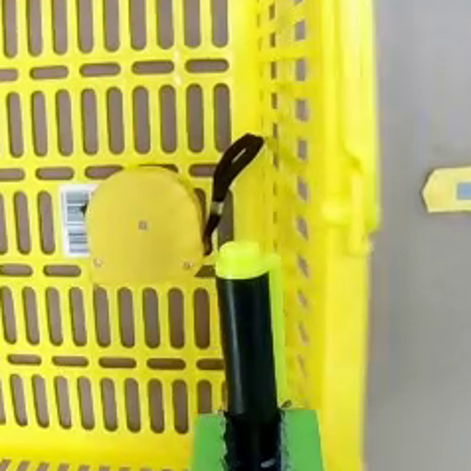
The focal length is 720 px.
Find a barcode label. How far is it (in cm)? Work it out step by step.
Position in the image: (76, 196)
Edges: (78, 187), (78, 256)
Apparent span = 256 - 187 = 69 px
True span ≈ 3.7 cm
Distance from the camera = focal length * true span / apparent span = 720 * 3.7 / 69 = 38.6 cm
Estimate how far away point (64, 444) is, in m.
0.41
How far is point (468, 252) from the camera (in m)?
0.37
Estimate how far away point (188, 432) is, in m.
0.40
